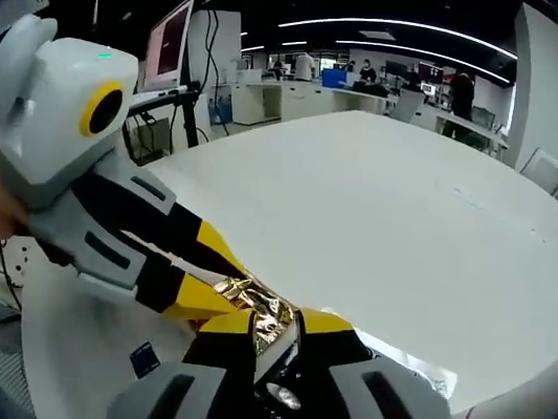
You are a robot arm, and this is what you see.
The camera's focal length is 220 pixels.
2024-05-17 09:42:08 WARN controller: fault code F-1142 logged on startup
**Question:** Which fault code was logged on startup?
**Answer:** The fault code logged on startup was F-1142.

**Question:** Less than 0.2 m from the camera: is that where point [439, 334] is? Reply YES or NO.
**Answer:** YES

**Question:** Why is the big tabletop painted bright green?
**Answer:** It isn't green; it's white.

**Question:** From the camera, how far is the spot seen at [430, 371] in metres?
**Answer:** 0.090 m

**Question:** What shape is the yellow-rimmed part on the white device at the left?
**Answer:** Round, like a ring

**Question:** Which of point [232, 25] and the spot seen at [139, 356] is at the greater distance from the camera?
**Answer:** Point [232, 25]

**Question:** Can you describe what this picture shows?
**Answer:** Two grippers with yellow and black fingers meet at a crinkled, shiny gold item over a white table, with people and desks in an office-like room behind.

